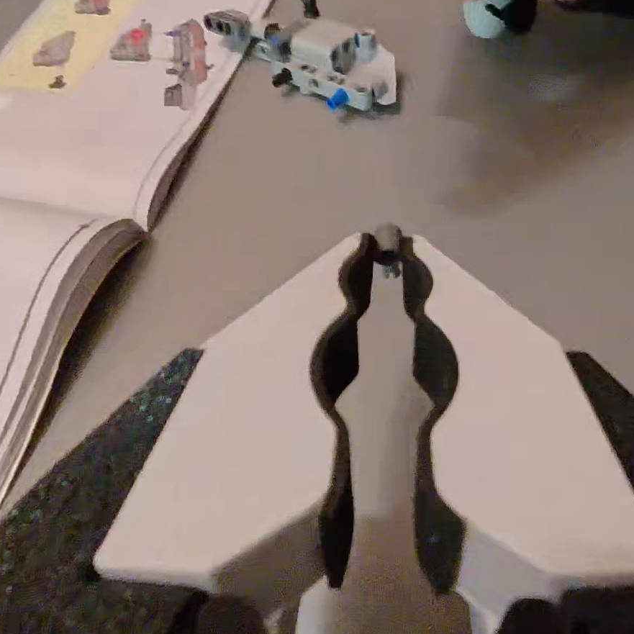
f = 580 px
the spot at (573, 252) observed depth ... 19.5 centimeters
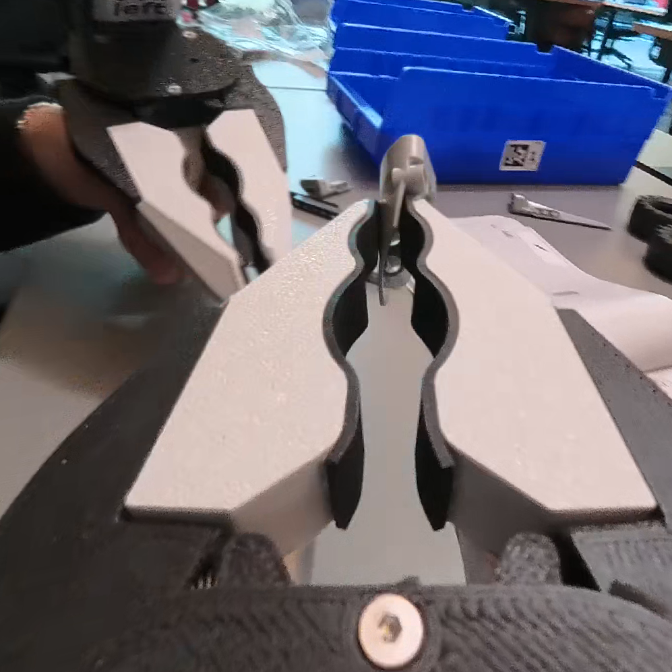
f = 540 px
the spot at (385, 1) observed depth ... 91.5 centimeters
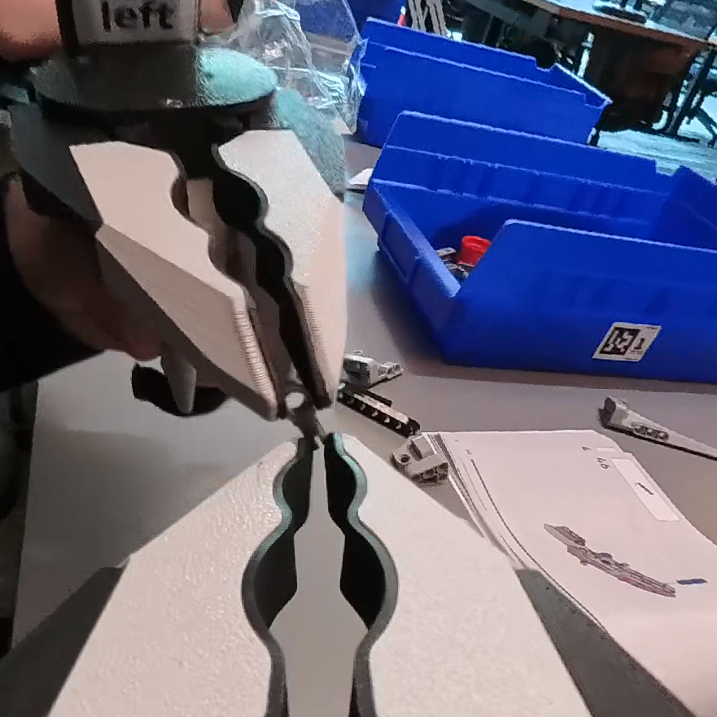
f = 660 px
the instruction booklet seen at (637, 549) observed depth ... 33.2 centimeters
